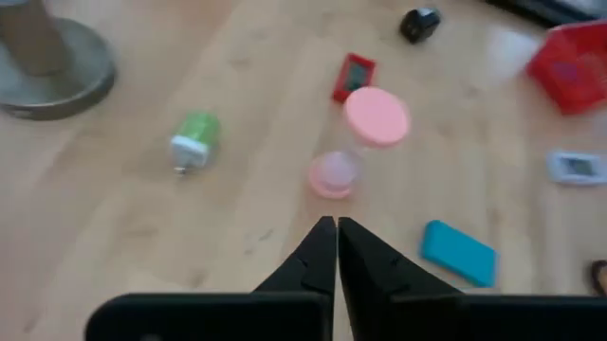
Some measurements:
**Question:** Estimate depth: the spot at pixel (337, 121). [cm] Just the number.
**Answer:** 31.4

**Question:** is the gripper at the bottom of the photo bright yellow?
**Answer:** no, the gripper is black.

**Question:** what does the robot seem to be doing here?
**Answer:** it might be getting ready to pick up one of the small objects on the table, though it's not clear which.

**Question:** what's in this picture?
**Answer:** a blurry view from above a light wooden surface with small colorful objects scattered on it and a dark gripper at the bottom edge.

